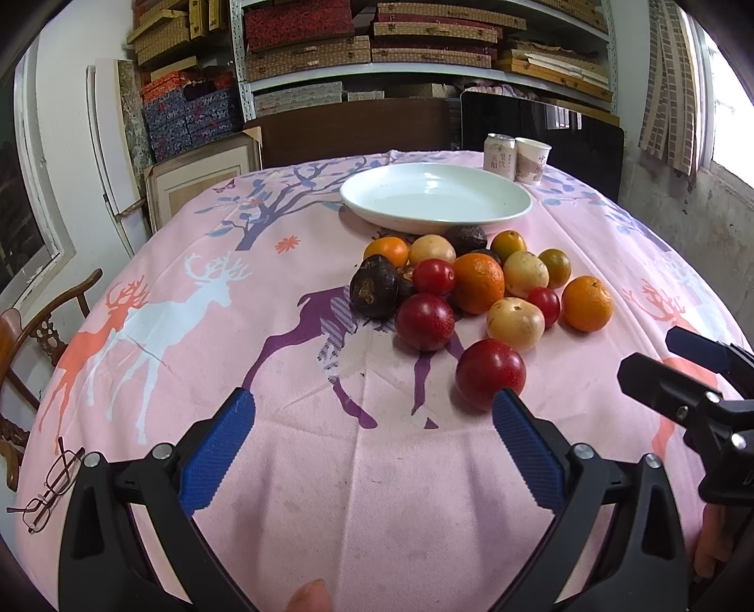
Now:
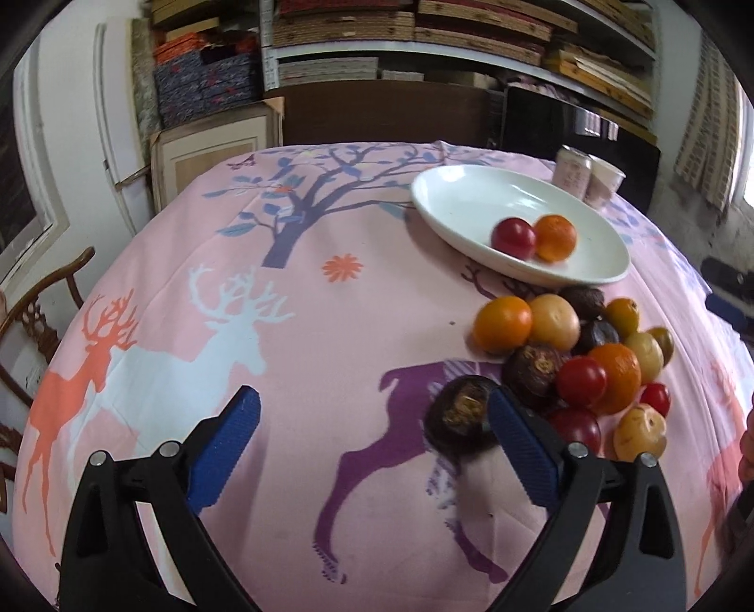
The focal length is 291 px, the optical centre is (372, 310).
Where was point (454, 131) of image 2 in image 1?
[418, 140]
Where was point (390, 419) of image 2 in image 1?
[301, 319]
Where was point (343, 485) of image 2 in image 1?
[264, 353]
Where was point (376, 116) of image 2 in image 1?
[345, 136]
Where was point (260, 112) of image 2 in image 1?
[241, 142]
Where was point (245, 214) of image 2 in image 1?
[226, 222]
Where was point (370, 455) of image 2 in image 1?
[284, 338]
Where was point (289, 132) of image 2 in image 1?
[267, 159]
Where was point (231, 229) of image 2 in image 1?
[215, 232]
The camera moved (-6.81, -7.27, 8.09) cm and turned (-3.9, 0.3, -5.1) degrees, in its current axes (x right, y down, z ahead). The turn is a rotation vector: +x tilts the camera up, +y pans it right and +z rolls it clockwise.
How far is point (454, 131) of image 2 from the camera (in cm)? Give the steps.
Same point in image 1: (418, 140)
Lens distortion: too large to triangulate
Depth: about 96.8 cm
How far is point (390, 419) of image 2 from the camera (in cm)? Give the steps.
Same point in image 1: (301, 319)
Lens distortion: small
Without the rotation = (301, 319) rotated by (3.9, -0.3, 5.1) degrees = (300, 293)
Parallax in y = 293 - 419 = -126 px
Pixels from centre = 293 - 310 = -17 px
Depth = (focal length * move down - pixels from centre * move ahead) / parallax = (291 * (-7.27) - (-17) * 8.09) / (-126) = (-2115.57 - (-137.53)) / (-126) = -1978.04 / (-126) = 15.7 cm
